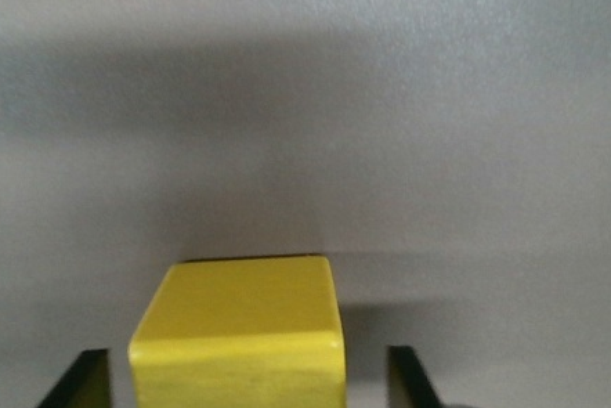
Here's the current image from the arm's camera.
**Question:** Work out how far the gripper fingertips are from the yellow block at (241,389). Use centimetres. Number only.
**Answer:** 4.2

